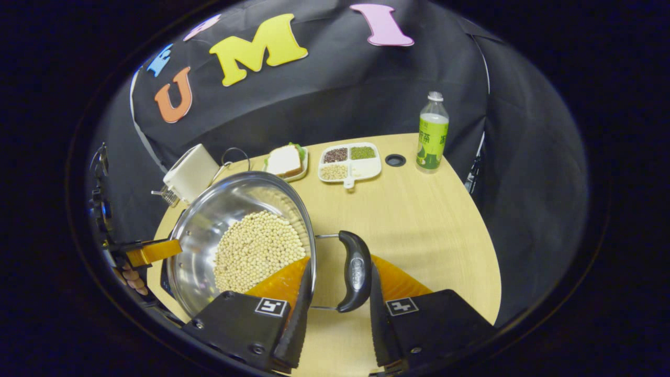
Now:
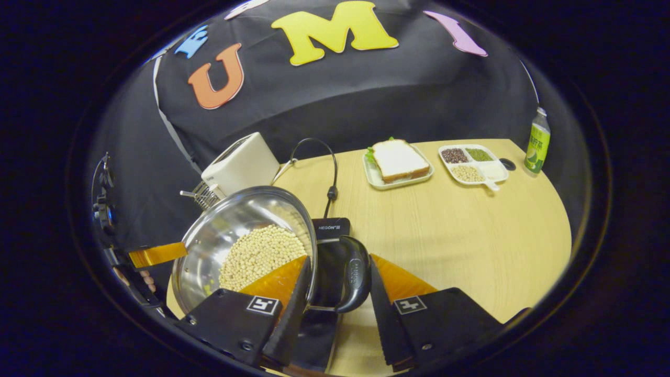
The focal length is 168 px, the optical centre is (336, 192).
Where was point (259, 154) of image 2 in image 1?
[201, 162]
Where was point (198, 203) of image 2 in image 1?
[165, 200]
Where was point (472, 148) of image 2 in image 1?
[359, 147]
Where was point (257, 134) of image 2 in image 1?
[200, 145]
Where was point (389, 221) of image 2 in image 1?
hidden
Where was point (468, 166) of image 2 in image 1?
[341, 165]
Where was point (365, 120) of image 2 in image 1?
[279, 127]
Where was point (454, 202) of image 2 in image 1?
[310, 197]
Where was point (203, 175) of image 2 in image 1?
[164, 179]
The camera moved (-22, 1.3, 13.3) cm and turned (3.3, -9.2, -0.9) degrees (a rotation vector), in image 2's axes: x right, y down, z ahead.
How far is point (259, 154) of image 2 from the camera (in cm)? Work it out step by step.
In image 1: (201, 162)
Lens distortion: too large to triangulate
Depth ~ 45.0 cm
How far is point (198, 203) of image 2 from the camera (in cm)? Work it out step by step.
In image 1: (165, 200)
Lens distortion: too large to triangulate
Depth ~ 43.7 cm
